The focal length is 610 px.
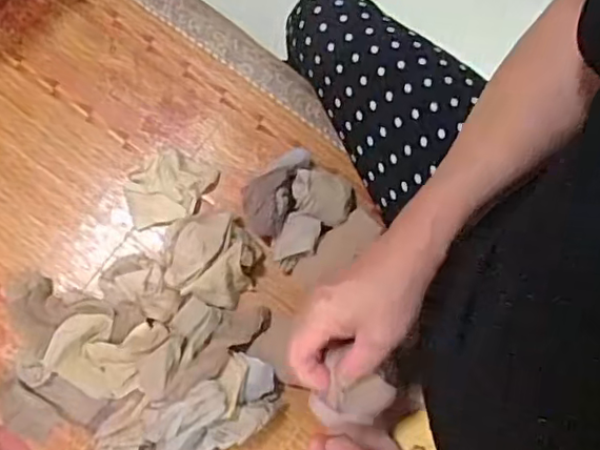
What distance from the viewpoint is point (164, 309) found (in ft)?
1.918

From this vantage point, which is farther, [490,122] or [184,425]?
[184,425]

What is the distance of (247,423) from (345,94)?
1.055 feet

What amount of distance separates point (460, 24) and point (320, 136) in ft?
4.321

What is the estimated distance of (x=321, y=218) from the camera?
601mm

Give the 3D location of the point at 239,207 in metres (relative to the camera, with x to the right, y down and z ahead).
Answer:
(-0.062, -0.018, 0.622)

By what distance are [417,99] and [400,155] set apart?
5.3 centimetres

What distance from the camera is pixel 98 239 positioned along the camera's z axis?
61.8 cm

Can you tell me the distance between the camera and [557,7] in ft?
1.326

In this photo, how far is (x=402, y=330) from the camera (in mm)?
407

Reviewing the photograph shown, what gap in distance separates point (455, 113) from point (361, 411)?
0.913 ft

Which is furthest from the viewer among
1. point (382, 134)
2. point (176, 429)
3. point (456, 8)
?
point (456, 8)

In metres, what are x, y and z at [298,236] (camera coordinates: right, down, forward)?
(-0.002, 0.011, 0.581)

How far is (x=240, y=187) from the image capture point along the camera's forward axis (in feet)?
2.043

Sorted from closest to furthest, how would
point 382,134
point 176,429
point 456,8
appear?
point 176,429
point 382,134
point 456,8

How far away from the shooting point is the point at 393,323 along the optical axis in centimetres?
40.7

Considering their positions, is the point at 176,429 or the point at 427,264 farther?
the point at 176,429

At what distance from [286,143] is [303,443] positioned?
0.300 meters

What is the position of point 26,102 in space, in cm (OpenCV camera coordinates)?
(-28.7, -12.9, 64.1)

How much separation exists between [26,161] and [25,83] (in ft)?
0.279

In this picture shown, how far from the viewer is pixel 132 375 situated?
22.09 inches

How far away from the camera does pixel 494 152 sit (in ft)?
1.342
